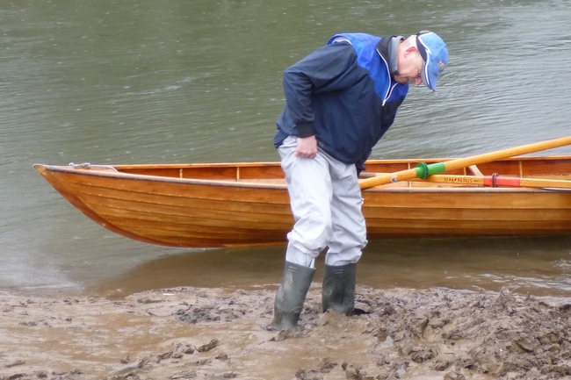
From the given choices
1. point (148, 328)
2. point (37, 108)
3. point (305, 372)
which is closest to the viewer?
point (305, 372)

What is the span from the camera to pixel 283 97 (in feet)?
71.7

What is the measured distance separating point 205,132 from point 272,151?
5.88 feet

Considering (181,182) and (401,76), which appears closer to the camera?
(401,76)

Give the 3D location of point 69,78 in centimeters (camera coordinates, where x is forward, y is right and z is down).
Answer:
(2491, -334, -173)

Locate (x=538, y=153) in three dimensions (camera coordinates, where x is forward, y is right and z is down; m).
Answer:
(16.50, 2.59, -0.38)

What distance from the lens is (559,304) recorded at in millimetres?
8297

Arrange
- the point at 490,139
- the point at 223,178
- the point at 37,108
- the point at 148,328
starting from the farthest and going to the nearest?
the point at 37,108
the point at 490,139
the point at 223,178
the point at 148,328

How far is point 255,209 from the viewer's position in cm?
1169

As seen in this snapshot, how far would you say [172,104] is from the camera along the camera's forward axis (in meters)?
21.4

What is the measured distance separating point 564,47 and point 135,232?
14.1 metres

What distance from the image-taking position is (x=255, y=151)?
1758cm

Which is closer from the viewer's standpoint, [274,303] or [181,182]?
[274,303]

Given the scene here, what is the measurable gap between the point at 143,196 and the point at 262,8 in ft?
83.5

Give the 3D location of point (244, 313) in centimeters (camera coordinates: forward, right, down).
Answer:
(874, -22, 67)

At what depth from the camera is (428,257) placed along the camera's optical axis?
476 inches

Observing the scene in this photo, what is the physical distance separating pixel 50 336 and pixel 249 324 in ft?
3.40

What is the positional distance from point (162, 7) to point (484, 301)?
1217 inches

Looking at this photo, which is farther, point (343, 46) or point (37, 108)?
point (37, 108)

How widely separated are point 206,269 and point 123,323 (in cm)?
339

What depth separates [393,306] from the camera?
896cm

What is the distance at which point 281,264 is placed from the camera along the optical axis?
11.9 m

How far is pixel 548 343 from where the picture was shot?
7105 mm
